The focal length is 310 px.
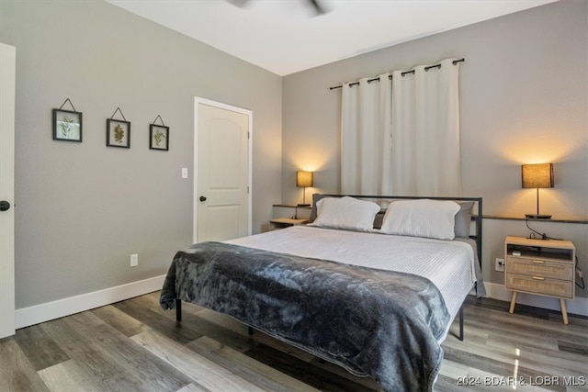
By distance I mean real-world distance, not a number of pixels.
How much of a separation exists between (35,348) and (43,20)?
2.42m

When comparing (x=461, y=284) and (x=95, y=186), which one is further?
(x=95, y=186)

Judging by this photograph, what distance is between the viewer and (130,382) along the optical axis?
5.52 feet

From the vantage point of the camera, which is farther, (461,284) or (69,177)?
(69,177)

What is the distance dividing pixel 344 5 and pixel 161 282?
10.7 ft

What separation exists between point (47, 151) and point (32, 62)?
2.23 ft

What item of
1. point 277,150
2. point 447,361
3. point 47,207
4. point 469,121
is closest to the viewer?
point 447,361

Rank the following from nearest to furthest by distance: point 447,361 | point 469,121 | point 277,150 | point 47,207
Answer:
1. point 447,361
2. point 47,207
3. point 469,121
4. point 277,150

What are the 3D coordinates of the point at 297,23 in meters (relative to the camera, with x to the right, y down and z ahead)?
(0.03, -1.75, 3.10)

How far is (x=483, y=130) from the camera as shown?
10.3ft

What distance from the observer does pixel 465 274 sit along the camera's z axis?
216 centimetres

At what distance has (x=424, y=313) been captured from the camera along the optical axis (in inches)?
53.1

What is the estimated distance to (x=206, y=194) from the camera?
3678 millimetres

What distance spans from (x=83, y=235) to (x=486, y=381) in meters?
3.12

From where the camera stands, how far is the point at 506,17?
2969 millimetres

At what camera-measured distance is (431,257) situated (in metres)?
2.04

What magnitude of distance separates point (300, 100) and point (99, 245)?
124 inches

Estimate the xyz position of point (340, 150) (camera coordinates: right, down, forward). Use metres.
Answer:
(0.63, -0.62, 4.13)

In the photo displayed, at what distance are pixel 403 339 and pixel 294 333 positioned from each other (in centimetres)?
58

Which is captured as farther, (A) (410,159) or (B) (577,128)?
(A) (410,159)

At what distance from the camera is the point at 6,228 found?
2131 mm

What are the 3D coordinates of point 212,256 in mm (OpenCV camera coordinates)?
(-558, 416, 2105)

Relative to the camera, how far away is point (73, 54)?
8.40 feet
